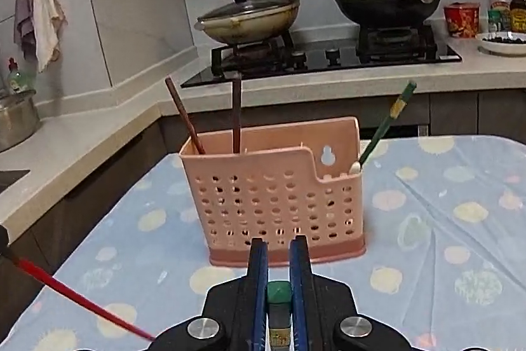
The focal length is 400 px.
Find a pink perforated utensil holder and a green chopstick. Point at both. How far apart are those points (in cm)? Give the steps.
Pink perforated utensil holder: at (289, 184), depth ≈ 40.3 cm
Green chopstick: at (410, 89), depth ≈ 34.4 cm
Gap in the image plane ≈ 14.0 cm
Depth gap = 40.3 - 34.4 = 5.9 cm
Straight-line distance = sqrt(gap in the image plane^2 + depth gap^2) = sqrt(14.0^2 + 5.9^2) = 15.2 cm
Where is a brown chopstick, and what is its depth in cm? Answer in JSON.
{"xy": [187, 121], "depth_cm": 44.2}
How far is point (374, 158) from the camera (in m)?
0.64
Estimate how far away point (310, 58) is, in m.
1.12
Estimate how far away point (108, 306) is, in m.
0.41
